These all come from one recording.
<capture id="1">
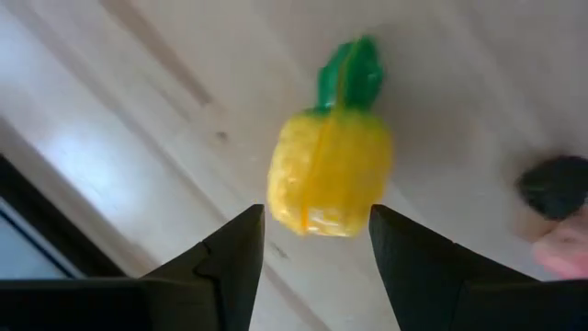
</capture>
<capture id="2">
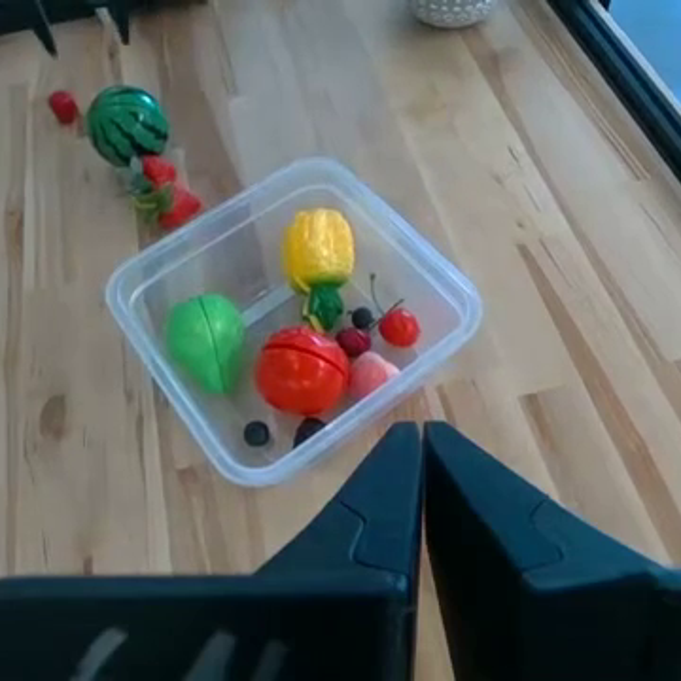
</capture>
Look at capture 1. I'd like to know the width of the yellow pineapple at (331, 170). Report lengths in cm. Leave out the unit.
4.3

